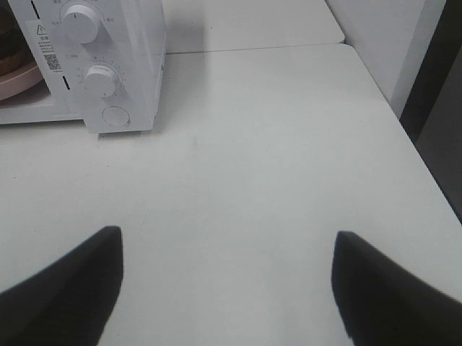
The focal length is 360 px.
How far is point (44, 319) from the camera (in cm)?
7.5
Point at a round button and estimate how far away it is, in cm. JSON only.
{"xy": [81, 21], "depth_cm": 38.3}
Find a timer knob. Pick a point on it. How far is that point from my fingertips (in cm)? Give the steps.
Where the fingertips would meet: pixel (231, 253), depth ≈ 12.0 cm
Timer knob: pixel (102, 82), depth ≈ 43.6 cm
Forward = object depth - fingertip depth = 43.6 - 12.0 = 31.6 cm
Right of the fingertips ≈ -15.5 cm
Down from the fingertips ≈ -12.4 cm
Distance = √(forward² + right² + down²) = √(31.6² + (-15.5)² + (-12.4)²) = 37.3 cm
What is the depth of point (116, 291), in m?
0.116
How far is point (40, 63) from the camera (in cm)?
43.9
